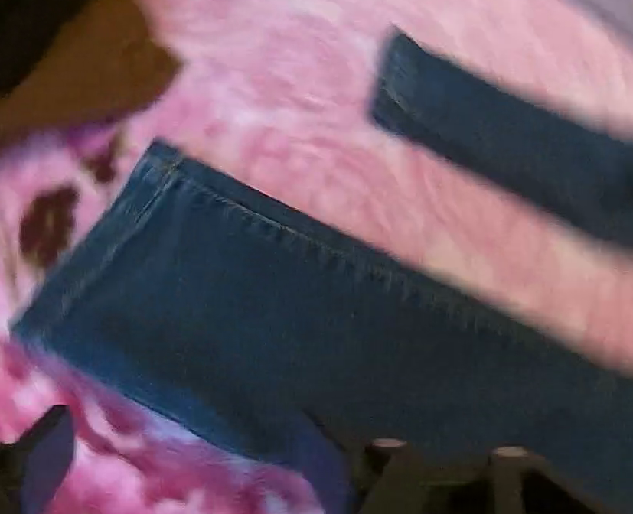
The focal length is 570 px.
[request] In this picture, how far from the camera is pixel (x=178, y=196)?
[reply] Estimated at 26.7 cm.
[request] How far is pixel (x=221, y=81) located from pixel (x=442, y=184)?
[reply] Looks like 14.9 cm.
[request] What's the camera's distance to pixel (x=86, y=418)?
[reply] Somewhere near 19.8 cm.
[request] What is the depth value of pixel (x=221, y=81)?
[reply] Looks like 33.2 cm.
